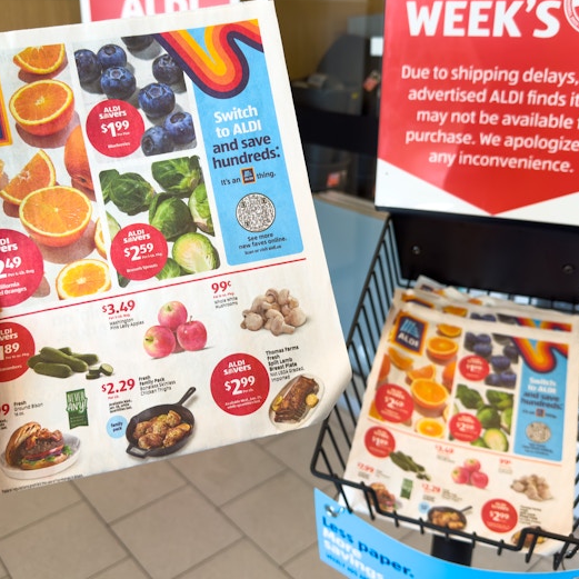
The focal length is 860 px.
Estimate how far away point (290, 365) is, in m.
0.899
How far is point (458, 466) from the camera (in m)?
0.939
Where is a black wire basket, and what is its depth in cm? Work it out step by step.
Position in the image: (517, 281)
Edge pixels: (483, 225), (507, 548)
Apparent size = sqrt((507 - 483)^2 + (548 - 225)^2) = 324 px
True size: about 40.0 cm
Distance = focal length * true size / apparent size = 860 * 40.0 / 324 = 106.2 cm
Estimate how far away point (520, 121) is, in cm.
96.0
